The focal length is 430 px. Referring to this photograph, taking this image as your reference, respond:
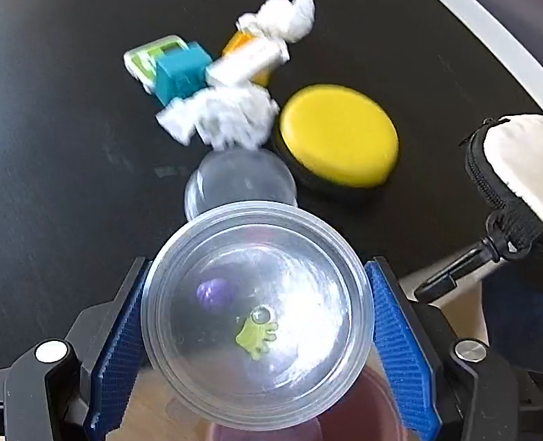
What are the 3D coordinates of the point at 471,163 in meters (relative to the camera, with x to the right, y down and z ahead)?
(0.075, -0.020, 0.145)

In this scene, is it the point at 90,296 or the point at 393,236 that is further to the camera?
the point at 393,236

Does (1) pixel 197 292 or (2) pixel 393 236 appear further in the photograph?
(2) pixel 393 236

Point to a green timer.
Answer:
(146, 59)

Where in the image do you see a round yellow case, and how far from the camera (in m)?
(339, 135), 0.235 m

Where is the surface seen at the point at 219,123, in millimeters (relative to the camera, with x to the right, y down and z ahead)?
(-30, -55, 234)

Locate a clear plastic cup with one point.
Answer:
[257,311]

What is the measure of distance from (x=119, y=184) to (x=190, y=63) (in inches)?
3.30

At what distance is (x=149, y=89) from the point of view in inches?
10.22

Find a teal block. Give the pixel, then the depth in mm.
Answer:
(181,73), 236 mm

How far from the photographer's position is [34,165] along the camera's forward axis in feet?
0.712

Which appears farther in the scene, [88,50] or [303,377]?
[88,50]

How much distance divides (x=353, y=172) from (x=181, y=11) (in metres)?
0.211

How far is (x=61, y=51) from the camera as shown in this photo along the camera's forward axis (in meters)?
0.268

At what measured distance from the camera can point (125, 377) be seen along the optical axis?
0.282ft

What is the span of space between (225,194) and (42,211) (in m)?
0.101

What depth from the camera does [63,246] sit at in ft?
0.651

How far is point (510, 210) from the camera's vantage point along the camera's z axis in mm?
128

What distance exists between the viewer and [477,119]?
0.319 meters

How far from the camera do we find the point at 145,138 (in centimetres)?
24.3

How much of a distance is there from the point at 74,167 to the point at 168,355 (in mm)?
163

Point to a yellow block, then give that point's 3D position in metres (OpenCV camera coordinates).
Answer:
(239, 40), at (-0.022, -0.123, 0.272)
